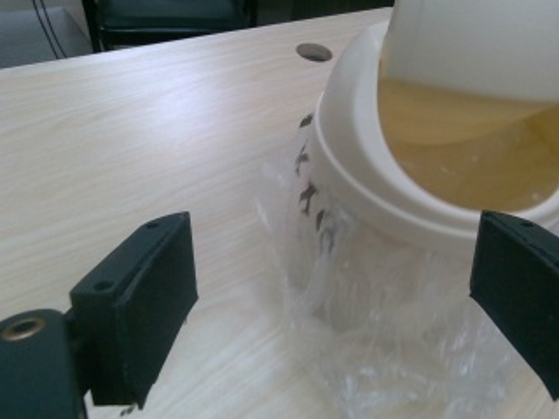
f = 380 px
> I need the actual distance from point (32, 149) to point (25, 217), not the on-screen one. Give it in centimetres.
Around 7.7 cm, point to point.
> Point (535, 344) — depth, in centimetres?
Approximately 7.3 cm.
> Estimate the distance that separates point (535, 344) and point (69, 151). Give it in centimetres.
Close to 36.1 cm.
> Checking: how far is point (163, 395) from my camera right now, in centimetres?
It's 22.7 cm away.
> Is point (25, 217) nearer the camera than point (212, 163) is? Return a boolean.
True
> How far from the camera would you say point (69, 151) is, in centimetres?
Roughly 33.7 cm from the viewpoint.
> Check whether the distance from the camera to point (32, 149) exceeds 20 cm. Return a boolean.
True
